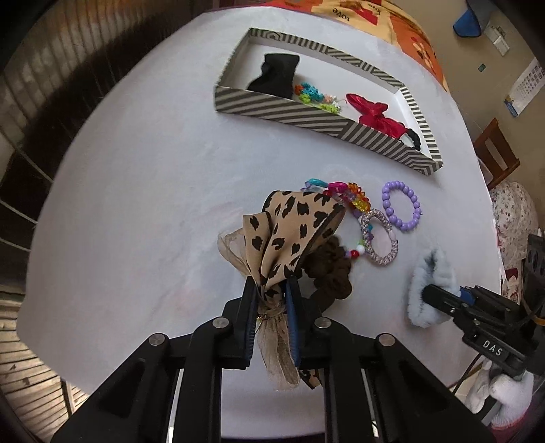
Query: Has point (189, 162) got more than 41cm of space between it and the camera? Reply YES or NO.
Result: NO
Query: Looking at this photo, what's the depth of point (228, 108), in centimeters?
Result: about 19.7cm
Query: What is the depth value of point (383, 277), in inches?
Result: about 7.5in
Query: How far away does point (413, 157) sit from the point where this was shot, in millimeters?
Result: about 229mm
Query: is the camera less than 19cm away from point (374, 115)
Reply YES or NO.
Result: NO
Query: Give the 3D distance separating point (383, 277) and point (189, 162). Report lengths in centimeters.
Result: about 22.3cm
